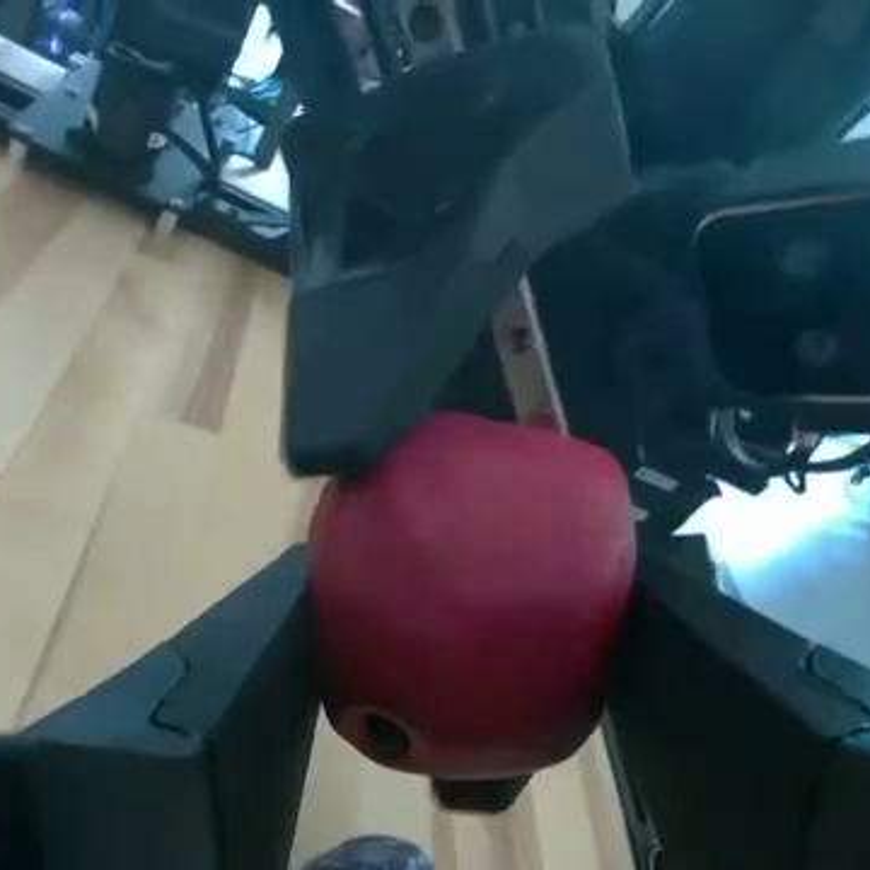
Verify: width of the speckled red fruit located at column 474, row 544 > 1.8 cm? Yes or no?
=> Yes
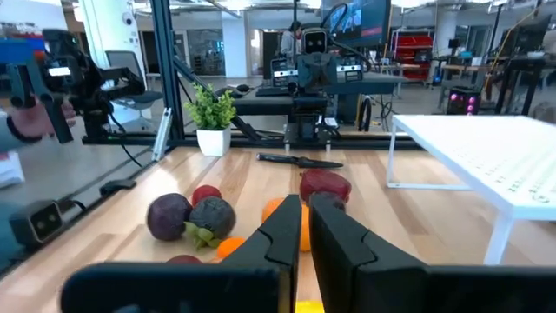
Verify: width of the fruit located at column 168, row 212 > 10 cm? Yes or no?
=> No
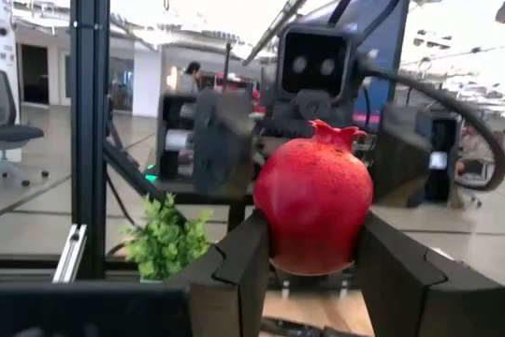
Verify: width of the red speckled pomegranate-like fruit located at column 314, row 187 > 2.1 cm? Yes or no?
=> Yes
